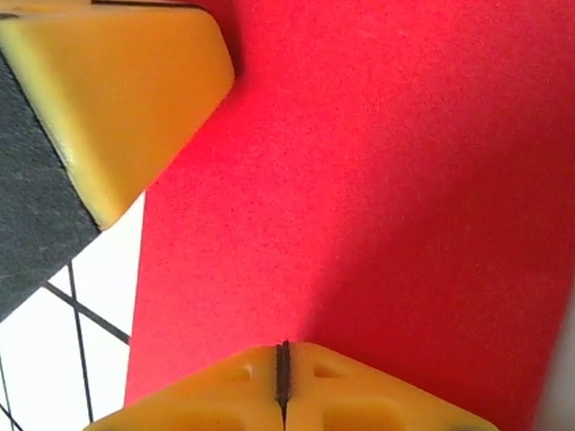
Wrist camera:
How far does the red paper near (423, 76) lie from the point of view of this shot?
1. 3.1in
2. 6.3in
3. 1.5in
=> 1.
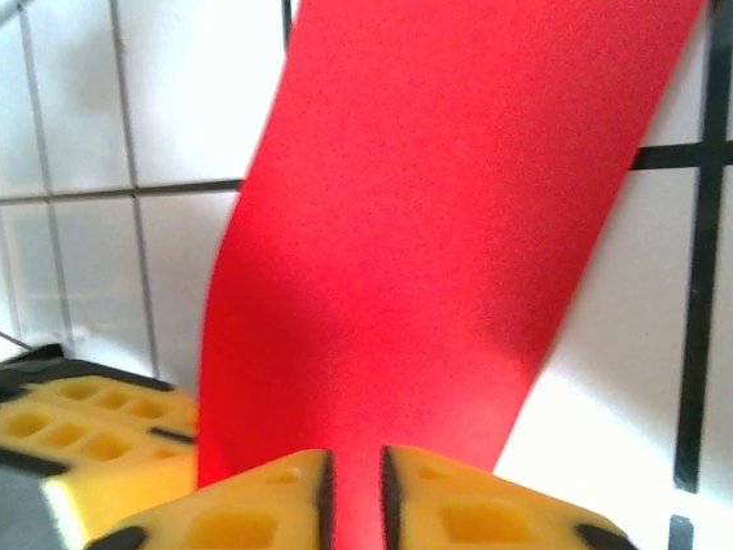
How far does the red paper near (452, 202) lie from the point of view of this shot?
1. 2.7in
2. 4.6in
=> 2.
